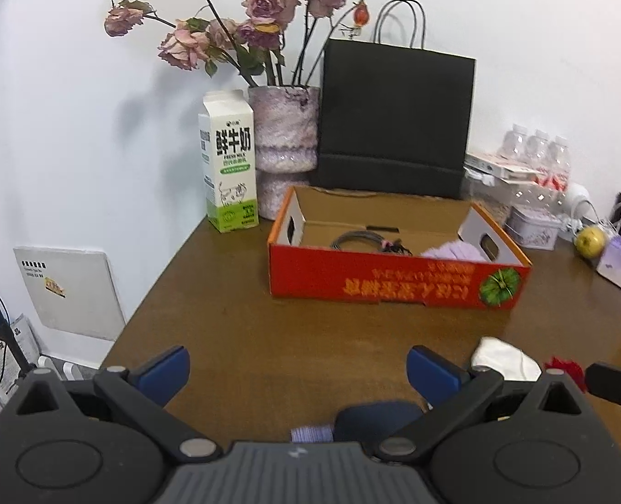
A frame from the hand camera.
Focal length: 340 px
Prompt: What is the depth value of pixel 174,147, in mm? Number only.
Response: 653

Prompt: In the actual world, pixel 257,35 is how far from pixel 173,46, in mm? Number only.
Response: 112

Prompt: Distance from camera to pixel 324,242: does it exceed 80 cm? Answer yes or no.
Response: No

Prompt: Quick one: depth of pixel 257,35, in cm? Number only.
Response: 38.5

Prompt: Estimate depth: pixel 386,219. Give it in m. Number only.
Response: 0.575

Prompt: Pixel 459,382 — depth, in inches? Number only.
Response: 3.7

